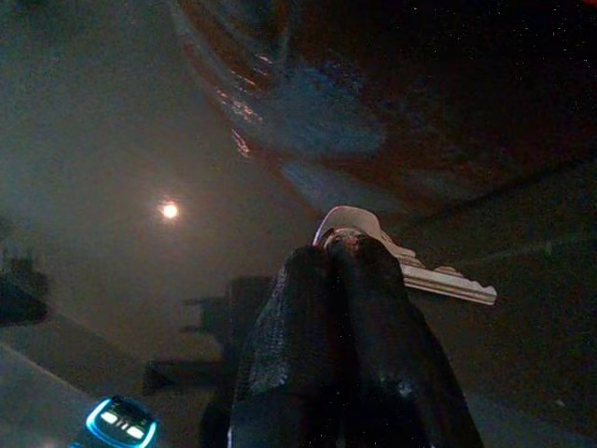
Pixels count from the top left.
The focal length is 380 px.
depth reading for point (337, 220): 119 millimetres.
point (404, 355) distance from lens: 59 millimetres.
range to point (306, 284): 71 millimetres.
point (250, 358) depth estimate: 61 millimetres.
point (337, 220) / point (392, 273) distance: 45 millimetres.
